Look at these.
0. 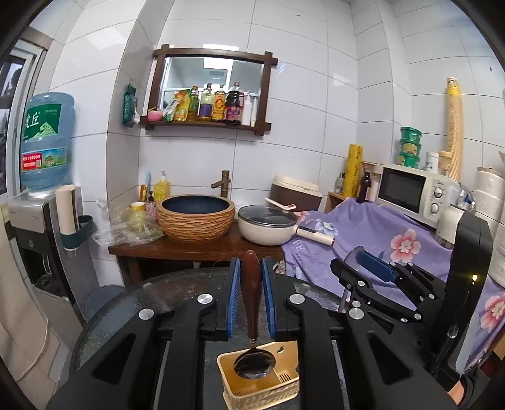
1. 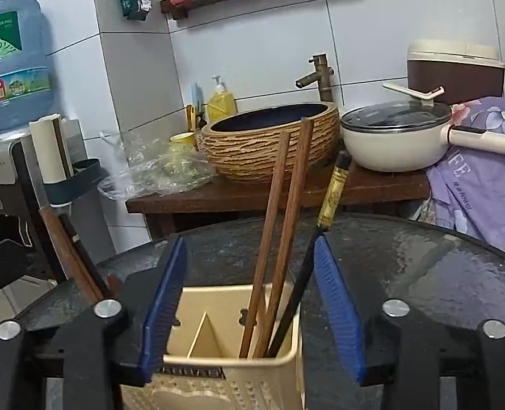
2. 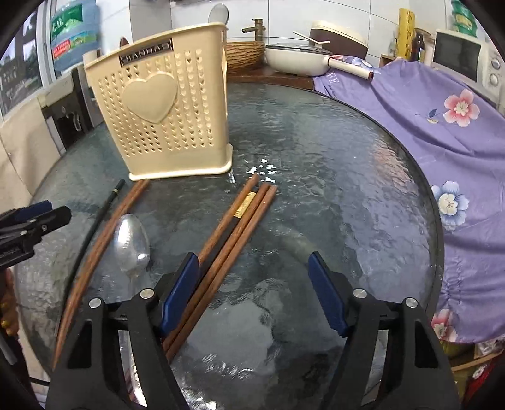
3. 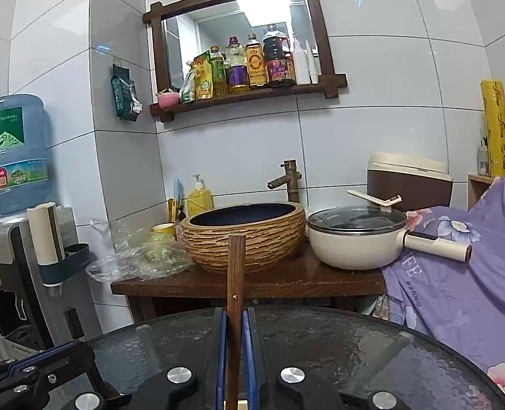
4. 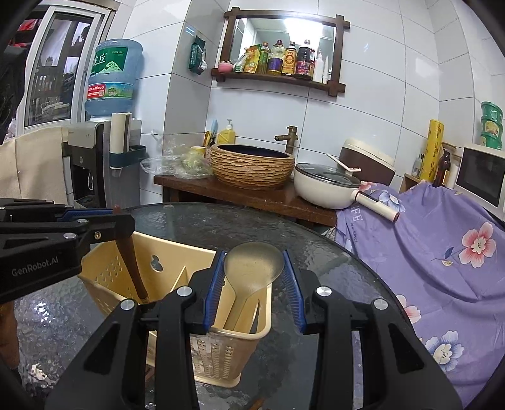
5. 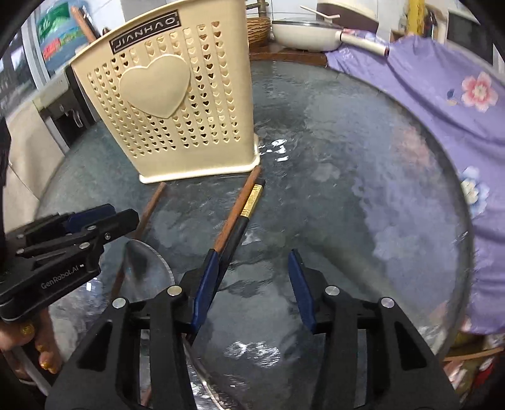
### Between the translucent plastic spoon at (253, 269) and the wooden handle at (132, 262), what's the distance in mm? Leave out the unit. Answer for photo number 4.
107

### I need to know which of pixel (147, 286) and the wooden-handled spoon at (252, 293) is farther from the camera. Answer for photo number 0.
pixel (147, 286)

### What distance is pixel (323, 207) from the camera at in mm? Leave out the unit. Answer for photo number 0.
1357

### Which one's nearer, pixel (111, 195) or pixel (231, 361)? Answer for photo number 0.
pixel (231, 361)

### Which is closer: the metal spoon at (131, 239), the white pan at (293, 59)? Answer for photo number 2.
metal spoon

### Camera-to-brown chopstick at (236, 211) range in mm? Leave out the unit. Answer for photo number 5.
154

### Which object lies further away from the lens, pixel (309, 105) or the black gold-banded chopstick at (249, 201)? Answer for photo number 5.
pixel (309, 105)

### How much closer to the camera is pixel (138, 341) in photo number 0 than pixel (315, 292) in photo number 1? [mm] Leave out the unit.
415

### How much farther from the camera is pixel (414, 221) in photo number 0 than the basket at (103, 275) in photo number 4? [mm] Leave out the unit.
562

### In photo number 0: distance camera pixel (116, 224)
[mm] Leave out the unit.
691

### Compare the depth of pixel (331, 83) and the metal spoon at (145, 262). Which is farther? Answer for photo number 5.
pixel (331, 83)

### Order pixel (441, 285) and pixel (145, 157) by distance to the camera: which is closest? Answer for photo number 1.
pixel (441, 285)

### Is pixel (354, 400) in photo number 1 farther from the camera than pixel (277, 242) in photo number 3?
no

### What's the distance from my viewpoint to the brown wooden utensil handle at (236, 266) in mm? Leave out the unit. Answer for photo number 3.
120

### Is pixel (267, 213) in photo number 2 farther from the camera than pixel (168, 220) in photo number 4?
no

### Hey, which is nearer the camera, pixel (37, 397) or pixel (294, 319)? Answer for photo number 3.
pixel (37, 397)

